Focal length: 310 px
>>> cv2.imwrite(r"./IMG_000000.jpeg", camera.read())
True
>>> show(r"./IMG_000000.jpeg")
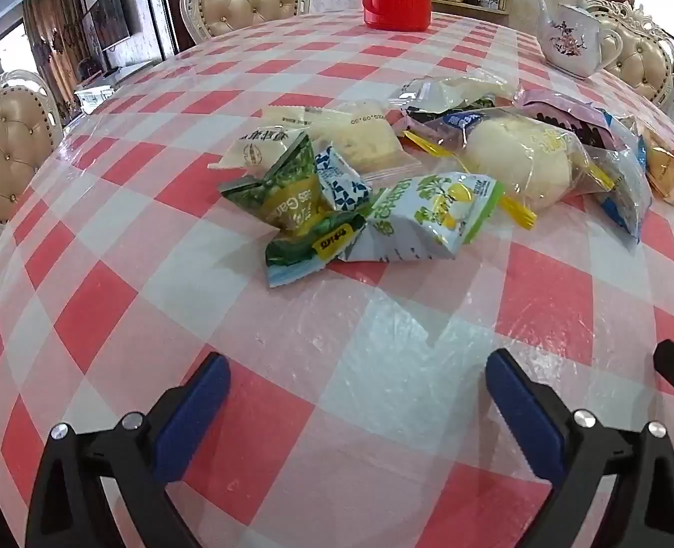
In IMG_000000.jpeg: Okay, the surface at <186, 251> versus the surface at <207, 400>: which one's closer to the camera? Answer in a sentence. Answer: The surface at <207, 400> is the nearer one.
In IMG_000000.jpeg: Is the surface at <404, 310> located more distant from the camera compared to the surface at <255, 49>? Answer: no
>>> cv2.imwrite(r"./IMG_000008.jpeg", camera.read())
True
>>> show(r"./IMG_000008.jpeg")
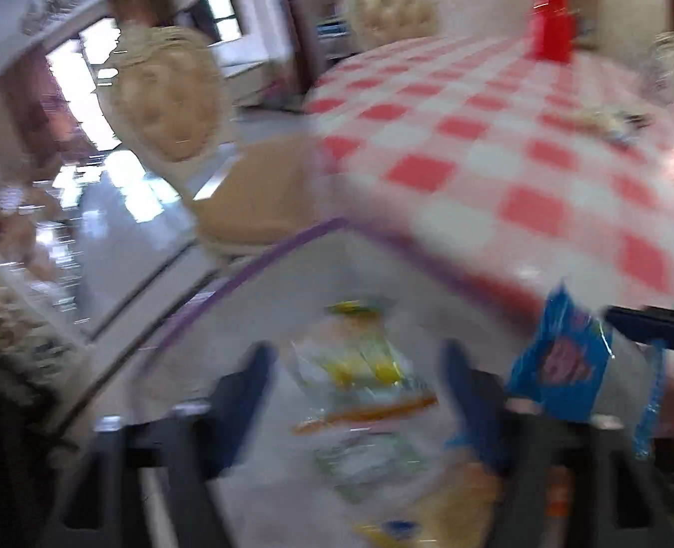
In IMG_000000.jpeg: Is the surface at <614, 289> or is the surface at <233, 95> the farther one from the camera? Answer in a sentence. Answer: That would be the surface at <233, 95>.
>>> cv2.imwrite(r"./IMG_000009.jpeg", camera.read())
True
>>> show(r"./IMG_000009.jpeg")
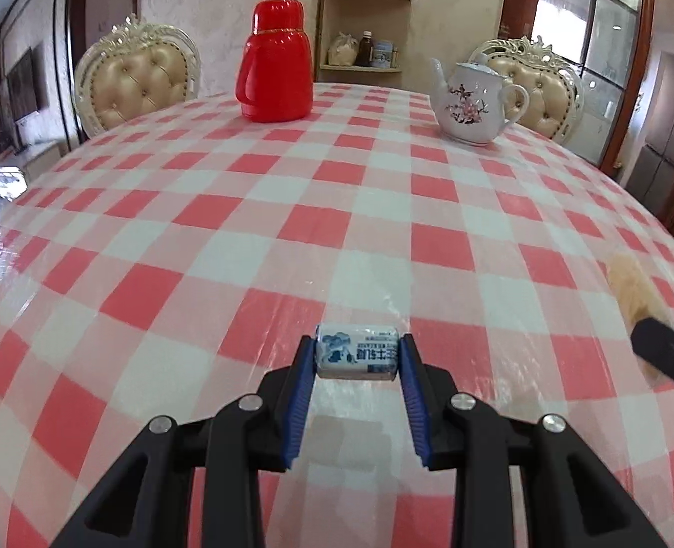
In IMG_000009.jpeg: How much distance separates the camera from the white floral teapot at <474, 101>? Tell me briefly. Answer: Estimated at 0.407 m.
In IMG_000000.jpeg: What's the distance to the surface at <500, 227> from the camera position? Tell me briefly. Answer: Close to 0.150 m.
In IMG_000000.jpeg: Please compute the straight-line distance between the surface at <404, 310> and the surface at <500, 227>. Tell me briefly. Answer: Straight line: 0.077 m.
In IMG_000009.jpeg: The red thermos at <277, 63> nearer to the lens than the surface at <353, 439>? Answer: no
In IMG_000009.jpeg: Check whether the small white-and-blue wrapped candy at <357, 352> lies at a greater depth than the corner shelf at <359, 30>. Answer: no
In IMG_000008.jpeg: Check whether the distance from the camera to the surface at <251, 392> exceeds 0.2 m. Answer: no
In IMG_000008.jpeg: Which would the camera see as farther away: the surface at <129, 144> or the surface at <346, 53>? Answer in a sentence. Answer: I'd go with the surface at <346, 53>.
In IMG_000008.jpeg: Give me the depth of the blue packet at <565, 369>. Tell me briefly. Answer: Somewhere near 0.085 m.
